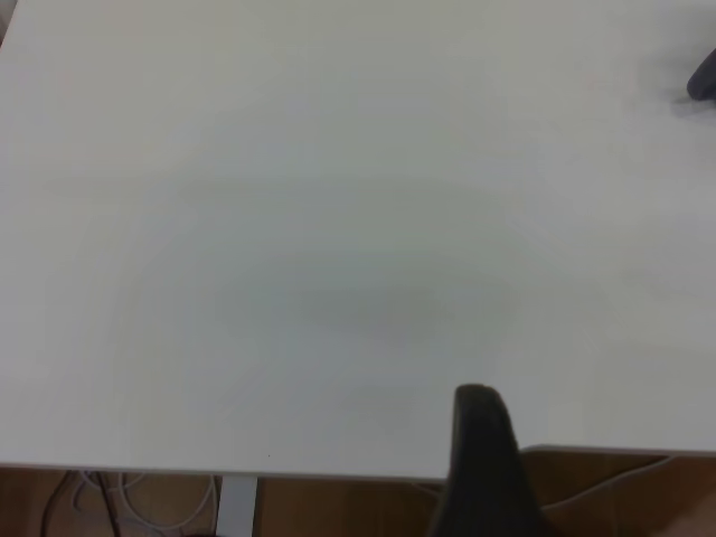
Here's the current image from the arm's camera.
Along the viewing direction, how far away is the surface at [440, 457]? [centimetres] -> 10 centimeters
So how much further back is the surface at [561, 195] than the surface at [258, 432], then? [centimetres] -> 8 centimeters
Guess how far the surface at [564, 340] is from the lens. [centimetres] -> 50 centimeters
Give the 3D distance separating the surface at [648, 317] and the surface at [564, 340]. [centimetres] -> 7 centimeters
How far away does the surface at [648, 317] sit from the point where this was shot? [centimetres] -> 50 centimeters
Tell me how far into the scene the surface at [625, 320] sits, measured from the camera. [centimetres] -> 50 centimeters
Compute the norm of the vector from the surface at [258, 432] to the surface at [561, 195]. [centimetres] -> 30 centimeters
